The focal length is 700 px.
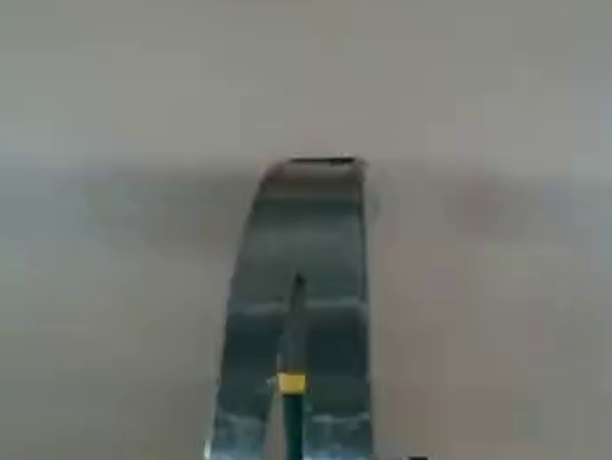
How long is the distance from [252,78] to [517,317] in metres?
0.126

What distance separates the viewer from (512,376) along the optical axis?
0.237 m

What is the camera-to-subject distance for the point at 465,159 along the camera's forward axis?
0.778ft

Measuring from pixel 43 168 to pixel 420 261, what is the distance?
14.4 centimetres

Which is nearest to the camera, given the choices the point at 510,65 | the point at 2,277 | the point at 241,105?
the point at 510,65

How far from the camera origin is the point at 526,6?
9.07 inches

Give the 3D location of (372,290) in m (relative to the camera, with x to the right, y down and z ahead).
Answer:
(0.024, 0.022, 0.246)

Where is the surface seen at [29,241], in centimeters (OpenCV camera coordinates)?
(-10.4, 0.5, 27.3)

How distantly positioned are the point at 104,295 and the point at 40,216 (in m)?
0.038

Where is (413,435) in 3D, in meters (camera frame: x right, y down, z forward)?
(0.039, 0.075, 0.246)

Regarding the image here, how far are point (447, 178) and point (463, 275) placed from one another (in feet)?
0.112

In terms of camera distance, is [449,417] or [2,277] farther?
[2,277]

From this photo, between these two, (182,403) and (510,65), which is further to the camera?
(182,403)

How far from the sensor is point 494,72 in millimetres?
234

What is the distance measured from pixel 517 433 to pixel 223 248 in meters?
0.125

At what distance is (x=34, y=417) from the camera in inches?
10.93

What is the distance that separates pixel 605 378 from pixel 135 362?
0.172 m

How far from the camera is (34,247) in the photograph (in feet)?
0.896

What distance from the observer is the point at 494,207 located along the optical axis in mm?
236

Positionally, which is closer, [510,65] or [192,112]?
[510,65]

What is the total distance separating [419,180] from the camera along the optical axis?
241 mm

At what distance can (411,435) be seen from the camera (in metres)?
0.246

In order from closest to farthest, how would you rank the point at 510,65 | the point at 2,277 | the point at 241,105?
the point at 510,65
the point at 241,105
the point at 2,277
